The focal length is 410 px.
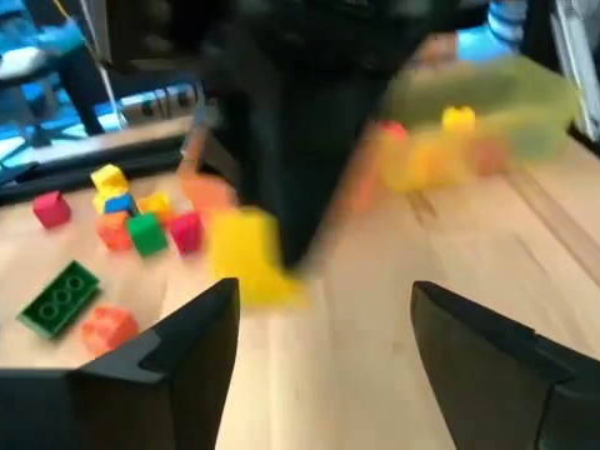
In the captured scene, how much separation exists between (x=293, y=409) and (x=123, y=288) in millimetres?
207

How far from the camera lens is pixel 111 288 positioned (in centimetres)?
37.4

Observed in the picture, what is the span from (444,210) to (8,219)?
20.98 inches

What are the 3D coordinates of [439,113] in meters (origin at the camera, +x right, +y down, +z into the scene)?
(0.168, -0.135, 0.499)

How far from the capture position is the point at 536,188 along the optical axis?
15.01 inches

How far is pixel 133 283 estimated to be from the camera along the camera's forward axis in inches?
14.72

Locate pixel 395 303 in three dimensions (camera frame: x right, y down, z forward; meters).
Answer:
(0.072, 0.059, 0.308)

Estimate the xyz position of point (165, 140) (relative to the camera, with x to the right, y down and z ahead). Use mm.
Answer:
(-195, -122, 577)

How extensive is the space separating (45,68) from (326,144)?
191.8cm

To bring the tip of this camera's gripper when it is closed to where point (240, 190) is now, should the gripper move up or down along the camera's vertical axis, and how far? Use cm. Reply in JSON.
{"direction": "up", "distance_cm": 3.4}

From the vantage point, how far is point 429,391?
0.251 m

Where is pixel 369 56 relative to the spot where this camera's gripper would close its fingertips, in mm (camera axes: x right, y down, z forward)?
(17, -72, 15)

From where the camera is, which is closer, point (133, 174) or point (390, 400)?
point (390, 400)

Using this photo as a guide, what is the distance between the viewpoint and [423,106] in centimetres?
49.2

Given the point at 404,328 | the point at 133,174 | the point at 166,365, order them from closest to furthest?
1. the point at 166,365
2. the point at 404,328
3. the point at 133,174

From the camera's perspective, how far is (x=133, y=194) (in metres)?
0.503

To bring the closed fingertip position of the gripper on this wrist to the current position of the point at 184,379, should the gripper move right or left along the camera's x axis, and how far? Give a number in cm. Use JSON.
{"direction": "left", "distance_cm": 2.3}

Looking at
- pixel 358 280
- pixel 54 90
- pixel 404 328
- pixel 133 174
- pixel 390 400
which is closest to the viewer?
pixel 390 400

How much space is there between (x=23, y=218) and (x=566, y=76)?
662 mm

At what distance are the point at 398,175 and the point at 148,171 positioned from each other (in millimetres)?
326

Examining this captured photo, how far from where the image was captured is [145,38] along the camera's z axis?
0.158m

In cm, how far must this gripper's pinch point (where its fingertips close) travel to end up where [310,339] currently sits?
19.6

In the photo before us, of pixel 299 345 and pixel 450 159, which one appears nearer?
pixel 299 345

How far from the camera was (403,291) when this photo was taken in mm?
314

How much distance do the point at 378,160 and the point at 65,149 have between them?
0.527 m

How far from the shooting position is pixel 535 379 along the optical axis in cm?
6.1

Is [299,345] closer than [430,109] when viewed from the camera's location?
Yes
